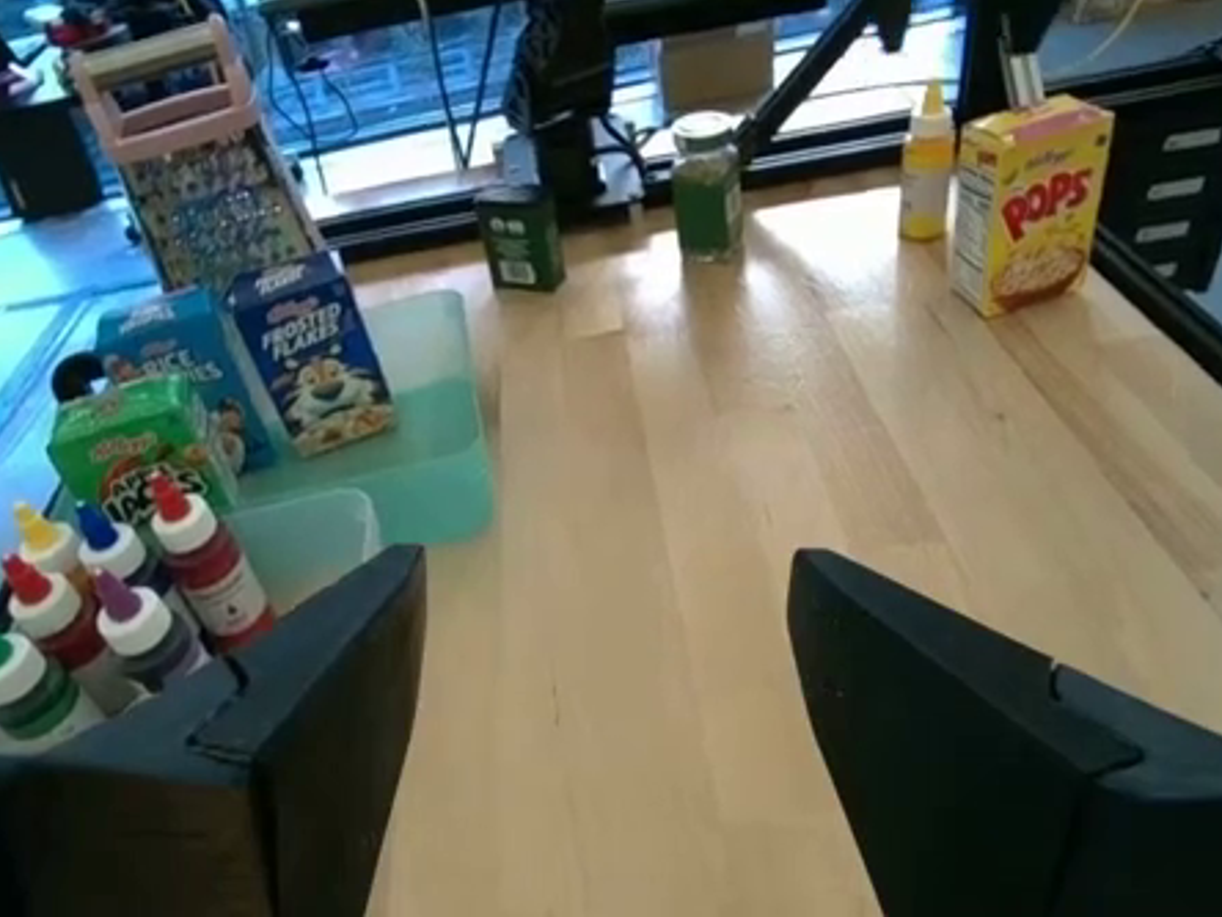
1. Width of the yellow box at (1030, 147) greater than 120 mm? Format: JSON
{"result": false}
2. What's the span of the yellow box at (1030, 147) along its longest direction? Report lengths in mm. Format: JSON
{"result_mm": 129}
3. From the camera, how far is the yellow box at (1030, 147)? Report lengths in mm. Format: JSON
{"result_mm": 525}
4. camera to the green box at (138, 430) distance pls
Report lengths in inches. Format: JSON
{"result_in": 18.3}
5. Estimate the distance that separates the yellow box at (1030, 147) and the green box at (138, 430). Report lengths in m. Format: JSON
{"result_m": 0.534}
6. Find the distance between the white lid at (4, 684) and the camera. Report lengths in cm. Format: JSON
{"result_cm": 37.8}
